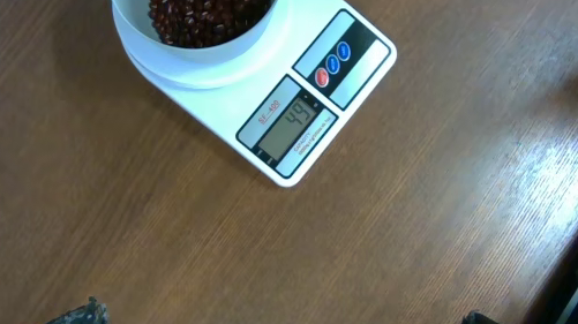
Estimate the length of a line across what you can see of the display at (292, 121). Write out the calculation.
Physical size ≈ 5.1 cm
Edge pixels: (267, 152), (307, 105)
Apparent size = √((307 − 267)² + (152 − 105)²) = 62 px
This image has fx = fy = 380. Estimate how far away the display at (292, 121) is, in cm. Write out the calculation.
Depth = focal length × physical size ÷ apparent size = 380 × 5.1 ÷ 62 = 31.3 cm
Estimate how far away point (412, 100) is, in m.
0.33
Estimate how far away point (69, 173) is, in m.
0.32
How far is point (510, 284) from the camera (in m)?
0.31
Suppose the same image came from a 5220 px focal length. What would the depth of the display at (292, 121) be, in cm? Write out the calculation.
Depth = focal length × physical size ÷ apparent size = 5220 × 5.1 ÷ 62 = 429.4 cm
